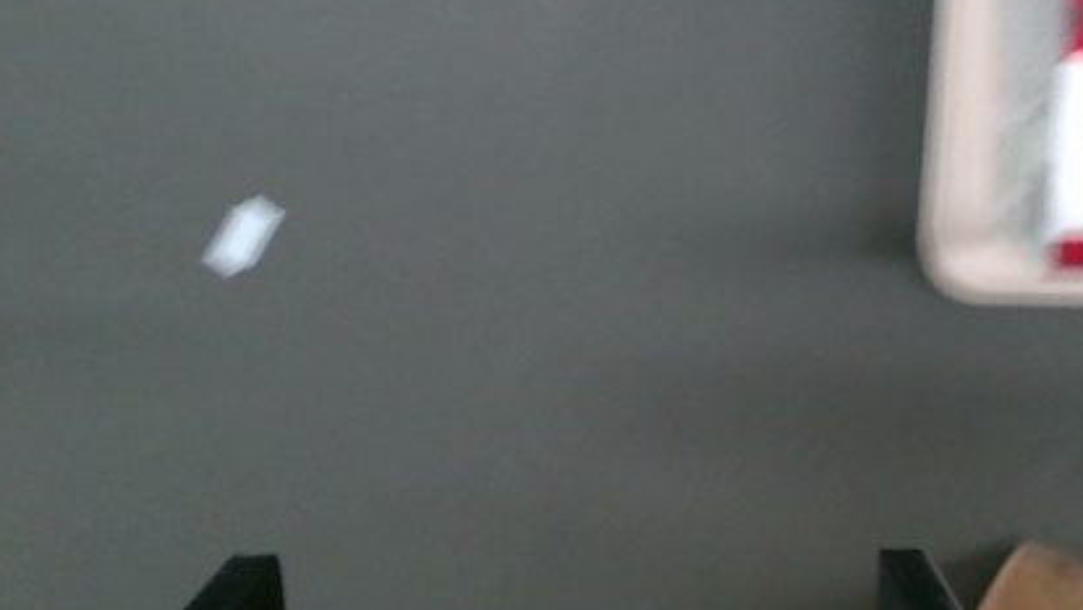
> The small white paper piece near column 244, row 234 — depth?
around 53.4 cm
